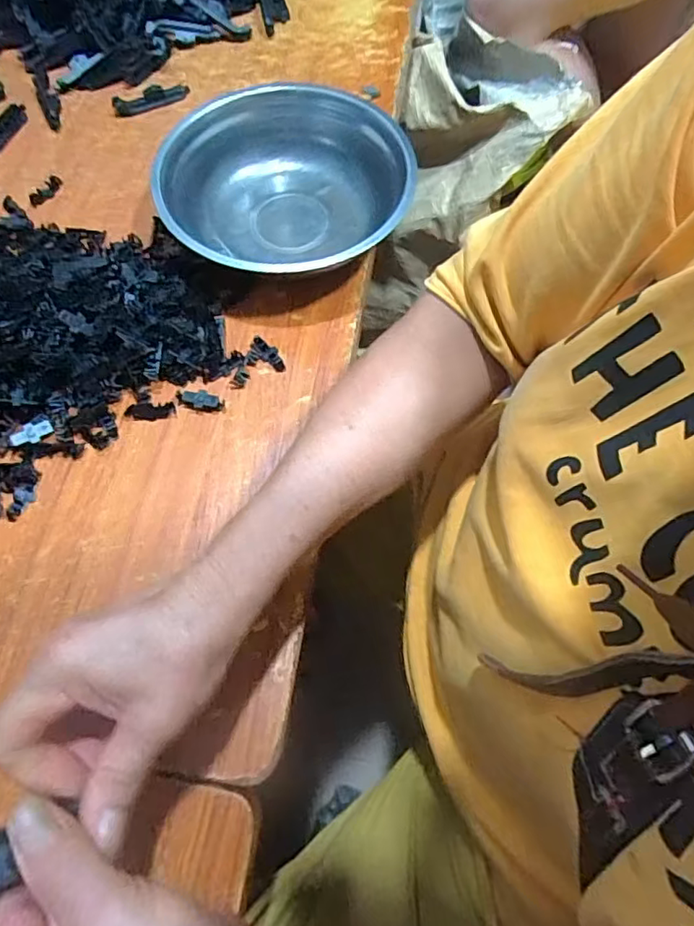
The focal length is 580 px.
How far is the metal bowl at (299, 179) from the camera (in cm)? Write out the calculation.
Edge pixels: (151, 179), (416, 179)
True size ≈ 21.8 cm
Size in the image = 416 - 151 = 265 px
Depth = focal length · true size / size in the image = 580 · 21.8 / 265 = 47.7 cm
